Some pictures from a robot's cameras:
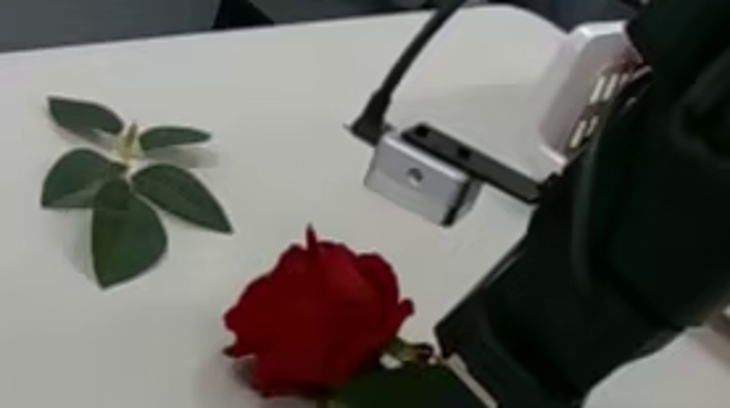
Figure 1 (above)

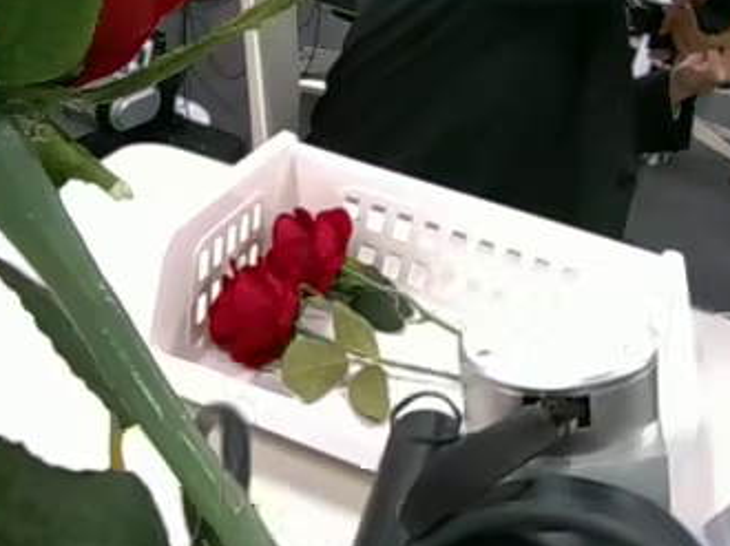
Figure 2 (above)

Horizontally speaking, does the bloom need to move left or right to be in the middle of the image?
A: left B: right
B
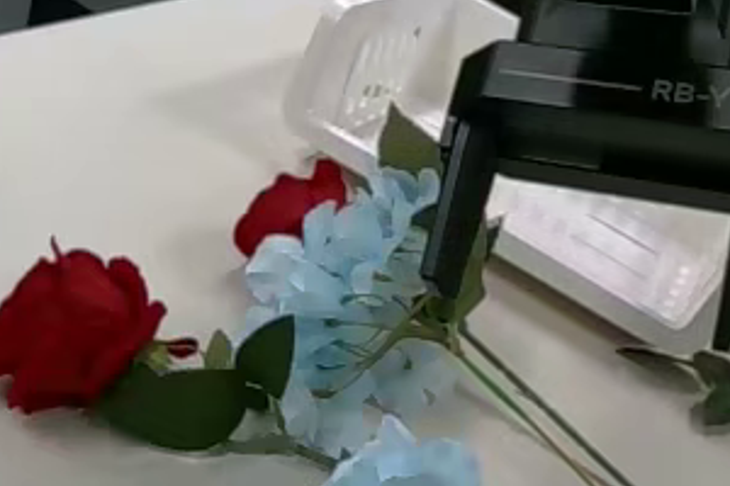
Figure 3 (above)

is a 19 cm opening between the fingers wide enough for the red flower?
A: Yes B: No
A
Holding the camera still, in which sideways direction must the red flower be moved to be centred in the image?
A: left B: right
B
